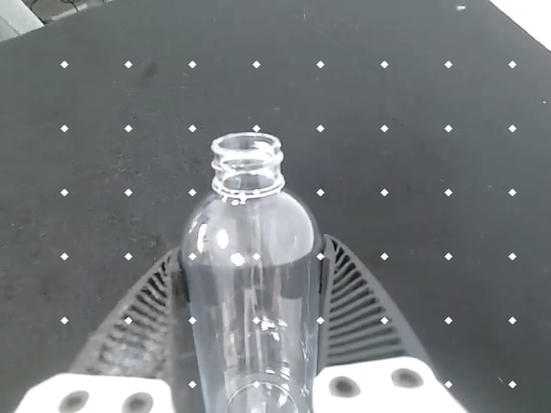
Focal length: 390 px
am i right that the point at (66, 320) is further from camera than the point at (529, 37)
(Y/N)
N.
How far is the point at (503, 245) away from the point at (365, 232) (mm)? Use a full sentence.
The real-world distance between the point at (503, 245) and the point at (365, 232) is approximately 88 millimeters.
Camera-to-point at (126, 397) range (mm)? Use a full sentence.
The z-distance from the camera to the point at (126, 397) is 76 millimeters.
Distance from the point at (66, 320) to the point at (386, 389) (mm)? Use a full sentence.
Measured point to point, the point at (386, 389) and the point at (66, 320) are 234 millimeters apart.
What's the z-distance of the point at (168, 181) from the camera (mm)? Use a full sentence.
The point at (168, 181) sits 286 millimeters from the camera.
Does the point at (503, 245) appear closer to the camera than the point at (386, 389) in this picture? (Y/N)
N.
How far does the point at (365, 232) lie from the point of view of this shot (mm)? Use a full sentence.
The distance between the lens and the point at (365, 232) is 264 millimeters.
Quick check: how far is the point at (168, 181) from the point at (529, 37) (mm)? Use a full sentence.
Between the point at (168, 181) and the point at (529, 37), the distance is 317 millimeters.
